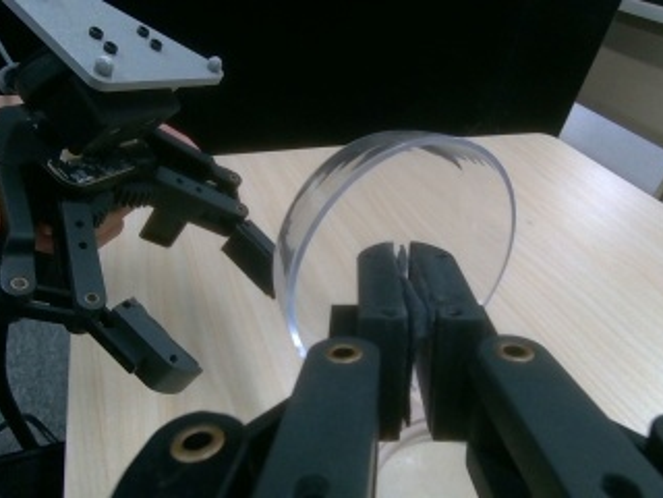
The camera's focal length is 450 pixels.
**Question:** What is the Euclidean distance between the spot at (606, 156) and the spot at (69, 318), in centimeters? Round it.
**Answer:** 209 cm

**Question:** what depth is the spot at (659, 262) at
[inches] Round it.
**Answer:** 16 in

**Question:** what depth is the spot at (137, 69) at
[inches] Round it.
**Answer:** 7 in

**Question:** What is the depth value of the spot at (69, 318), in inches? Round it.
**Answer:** 7 in

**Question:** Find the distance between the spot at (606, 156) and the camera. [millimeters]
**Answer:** 1799 mm

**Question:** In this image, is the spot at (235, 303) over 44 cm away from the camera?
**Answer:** Nope

